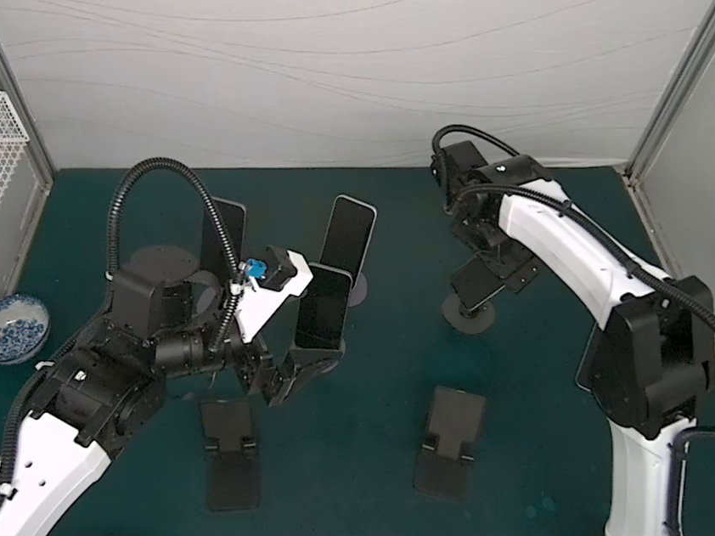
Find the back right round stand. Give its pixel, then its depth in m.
(475, 320), 1.031 m
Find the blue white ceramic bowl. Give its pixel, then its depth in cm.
(22, 323), 99.8 cm
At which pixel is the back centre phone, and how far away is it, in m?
(351, 224), 0.972 m
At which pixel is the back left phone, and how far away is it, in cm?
(221, 235), 55.2 cm
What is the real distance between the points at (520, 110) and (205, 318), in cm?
85.0
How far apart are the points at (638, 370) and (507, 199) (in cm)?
21.4
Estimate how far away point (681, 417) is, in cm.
58.6
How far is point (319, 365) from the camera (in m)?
0.625
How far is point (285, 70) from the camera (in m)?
1.090
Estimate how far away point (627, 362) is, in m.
0.534
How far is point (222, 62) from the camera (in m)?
1.073
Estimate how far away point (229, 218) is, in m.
0.941
